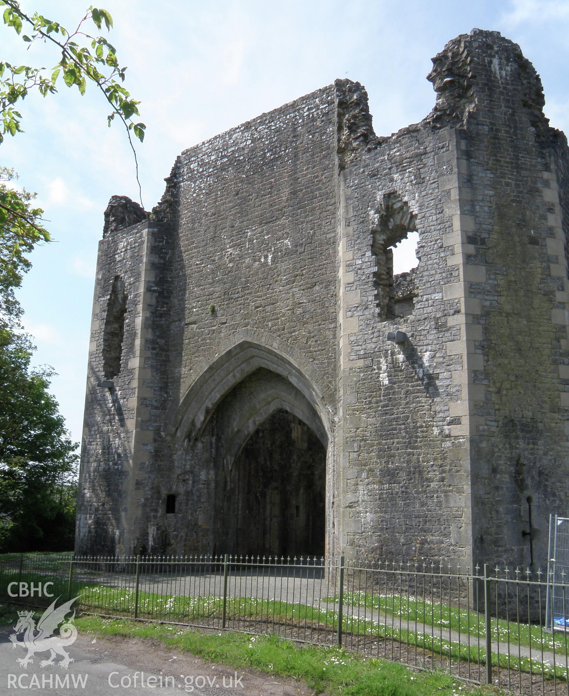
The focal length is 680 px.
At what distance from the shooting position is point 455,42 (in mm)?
11750

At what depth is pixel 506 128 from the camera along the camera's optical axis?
37.7 ft

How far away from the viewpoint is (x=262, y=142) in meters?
14.8

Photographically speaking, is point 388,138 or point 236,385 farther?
point 236,385

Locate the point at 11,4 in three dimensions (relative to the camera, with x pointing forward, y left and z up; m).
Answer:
(4.93, 1.97, 2.48)

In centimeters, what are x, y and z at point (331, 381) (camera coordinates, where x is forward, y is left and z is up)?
(1225, -84, -60)

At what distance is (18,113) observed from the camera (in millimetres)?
5969

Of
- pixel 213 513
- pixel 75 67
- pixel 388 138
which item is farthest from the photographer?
pixel 213 513

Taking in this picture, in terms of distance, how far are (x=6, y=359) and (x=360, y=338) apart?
10689mm

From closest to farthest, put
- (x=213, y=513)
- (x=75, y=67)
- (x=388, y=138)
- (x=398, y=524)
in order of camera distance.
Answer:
(x=75, y=67), (x=398, y=524), (x=388, y=138), (x=213, y=513)

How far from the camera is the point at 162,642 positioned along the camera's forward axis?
26.0 feet

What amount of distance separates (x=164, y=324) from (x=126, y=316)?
3.17ft

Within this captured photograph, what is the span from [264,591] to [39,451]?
1733cm

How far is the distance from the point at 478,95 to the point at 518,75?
3.05 ft

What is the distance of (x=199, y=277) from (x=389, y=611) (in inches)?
346

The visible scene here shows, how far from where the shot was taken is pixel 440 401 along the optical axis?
10.3m

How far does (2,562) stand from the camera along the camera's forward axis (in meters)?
13.2

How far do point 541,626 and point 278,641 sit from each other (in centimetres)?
288

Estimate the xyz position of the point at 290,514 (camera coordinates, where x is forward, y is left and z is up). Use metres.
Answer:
(16.95, -0.15, -4.14)

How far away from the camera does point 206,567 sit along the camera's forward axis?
13094mm

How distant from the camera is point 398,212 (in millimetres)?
11812

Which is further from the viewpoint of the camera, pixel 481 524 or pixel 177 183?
pixel 177 183
